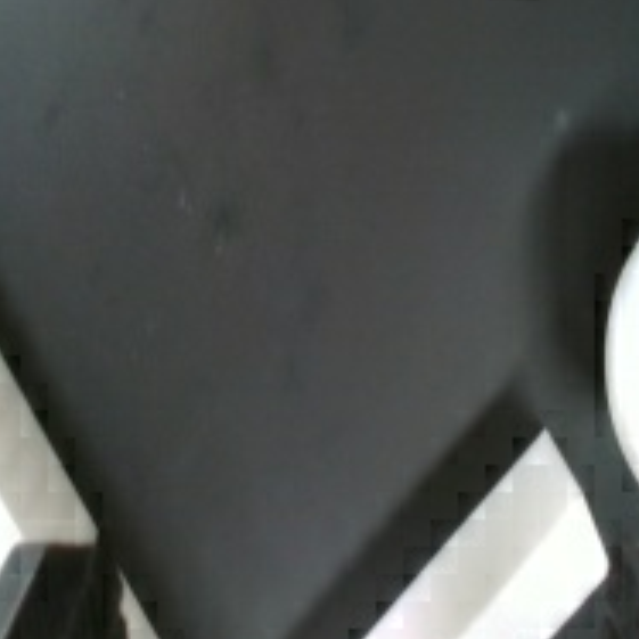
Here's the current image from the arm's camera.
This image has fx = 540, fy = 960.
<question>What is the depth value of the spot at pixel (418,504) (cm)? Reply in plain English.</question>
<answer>The distance between the lens and the spot at pixel (418,504) is 21.2 cm.</answer>
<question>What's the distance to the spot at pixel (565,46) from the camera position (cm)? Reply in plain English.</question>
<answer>Relative to the camera, the spot at pixel (565,46) sits at a depth of 18.4 cm.</answer>
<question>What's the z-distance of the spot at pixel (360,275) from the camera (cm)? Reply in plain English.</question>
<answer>In this image, the depth of the spot at pixel (360,275) is roughly 19.5 cm.</answer>
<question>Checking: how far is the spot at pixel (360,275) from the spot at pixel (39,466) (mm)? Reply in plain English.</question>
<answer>The spot at pixel (360,275) and the spot at pixel (39,466) are 118 mm apart.</answer>
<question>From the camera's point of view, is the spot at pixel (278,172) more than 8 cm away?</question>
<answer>yes</answer>
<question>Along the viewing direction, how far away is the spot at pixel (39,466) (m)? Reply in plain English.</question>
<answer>The spot at pixel (39,466) has a depth from the camera of 0.191 m.</answer>
